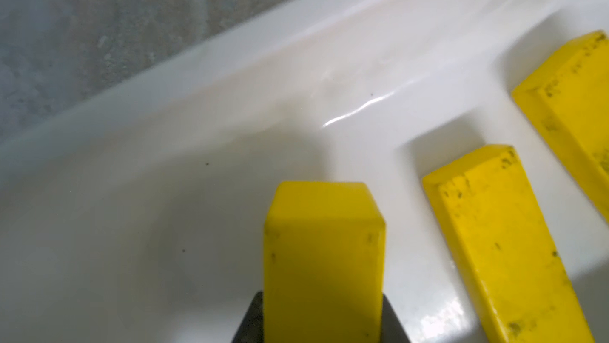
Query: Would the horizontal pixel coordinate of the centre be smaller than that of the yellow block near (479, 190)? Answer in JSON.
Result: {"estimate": "yes"}
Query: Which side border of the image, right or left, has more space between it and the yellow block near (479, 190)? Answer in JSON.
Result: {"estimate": "left"}
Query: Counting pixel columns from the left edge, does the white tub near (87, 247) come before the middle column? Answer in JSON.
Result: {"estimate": "yes"}
